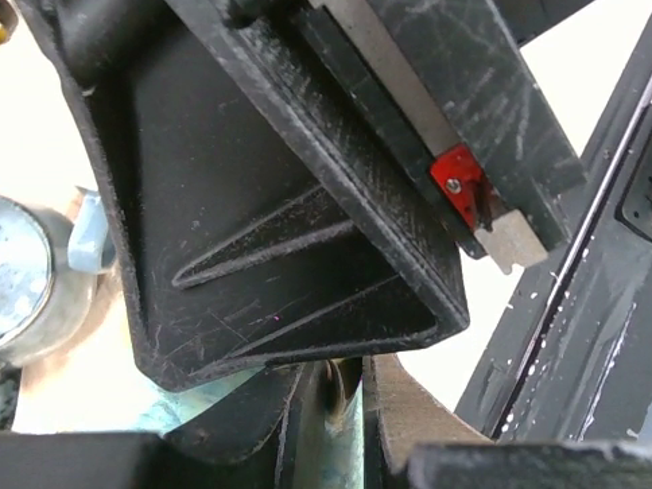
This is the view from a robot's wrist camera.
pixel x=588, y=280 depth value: 0.43 m
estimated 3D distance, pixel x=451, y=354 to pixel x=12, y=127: 0.34 m
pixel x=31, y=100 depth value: 0.36 m
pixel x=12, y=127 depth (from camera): 0.36 m
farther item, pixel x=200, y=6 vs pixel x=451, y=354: Pixel x=451, y=354
